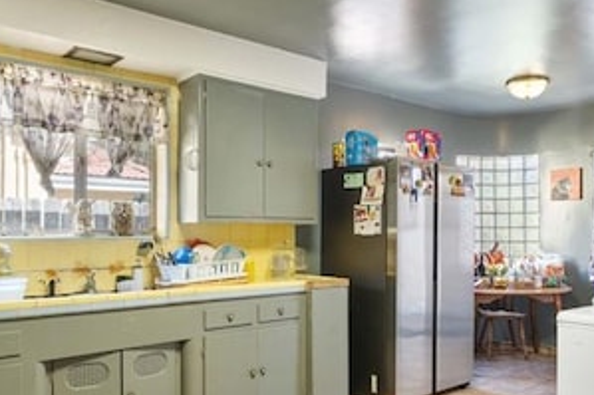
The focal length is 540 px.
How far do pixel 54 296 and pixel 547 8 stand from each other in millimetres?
3147

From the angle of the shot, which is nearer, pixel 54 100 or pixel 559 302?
pixel 54 100

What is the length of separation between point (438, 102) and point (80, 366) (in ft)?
13.1

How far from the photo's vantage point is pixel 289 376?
11.7 ft

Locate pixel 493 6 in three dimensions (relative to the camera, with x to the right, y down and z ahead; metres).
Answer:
(1.12, -1.07, 3.02)

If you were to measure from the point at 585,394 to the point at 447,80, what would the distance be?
298 centimetres

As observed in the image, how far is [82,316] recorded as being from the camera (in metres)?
2.88

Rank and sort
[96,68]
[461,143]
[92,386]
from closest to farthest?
[92,386], [96,68], [461,143]

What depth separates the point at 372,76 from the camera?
458cm

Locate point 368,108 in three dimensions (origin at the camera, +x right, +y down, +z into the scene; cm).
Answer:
(69, -82, 508)

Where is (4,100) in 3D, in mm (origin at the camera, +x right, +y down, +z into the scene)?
(-1558, -515, 3238)

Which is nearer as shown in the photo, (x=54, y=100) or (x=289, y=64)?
(x=54, y=100)

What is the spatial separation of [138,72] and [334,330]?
214cm

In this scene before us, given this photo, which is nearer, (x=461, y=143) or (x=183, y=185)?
(x=183, y=185)

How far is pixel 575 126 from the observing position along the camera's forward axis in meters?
5.38

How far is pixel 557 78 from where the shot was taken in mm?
4422

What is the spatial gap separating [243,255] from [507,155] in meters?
3.60

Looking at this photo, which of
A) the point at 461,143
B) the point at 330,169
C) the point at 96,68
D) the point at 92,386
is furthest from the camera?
the point at 461,143

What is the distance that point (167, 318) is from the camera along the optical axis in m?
3.12

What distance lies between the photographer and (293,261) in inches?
165

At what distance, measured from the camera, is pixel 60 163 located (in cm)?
341

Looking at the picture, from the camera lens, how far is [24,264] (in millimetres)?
3218

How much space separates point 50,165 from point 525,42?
121 inches
